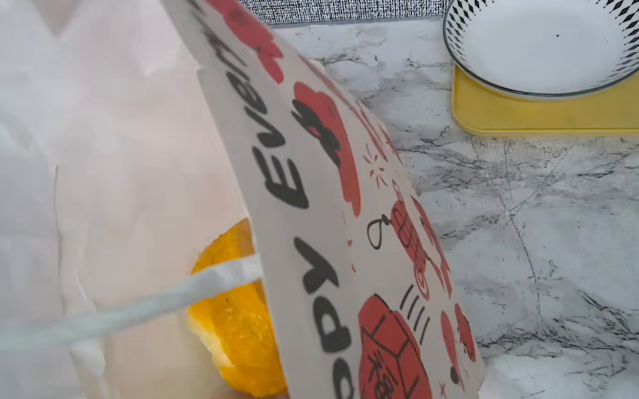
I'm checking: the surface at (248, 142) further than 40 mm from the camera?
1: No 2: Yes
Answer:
2
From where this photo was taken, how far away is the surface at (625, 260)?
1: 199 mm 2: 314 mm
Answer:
2
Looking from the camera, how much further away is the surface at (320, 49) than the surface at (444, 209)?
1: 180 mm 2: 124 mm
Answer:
1
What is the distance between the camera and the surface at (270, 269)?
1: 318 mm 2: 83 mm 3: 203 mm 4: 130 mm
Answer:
2
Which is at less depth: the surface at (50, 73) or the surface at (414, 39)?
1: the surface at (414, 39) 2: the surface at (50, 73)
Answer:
2
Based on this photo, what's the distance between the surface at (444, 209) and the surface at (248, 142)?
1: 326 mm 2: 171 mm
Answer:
1
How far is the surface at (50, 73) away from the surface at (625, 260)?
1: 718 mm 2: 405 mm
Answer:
2
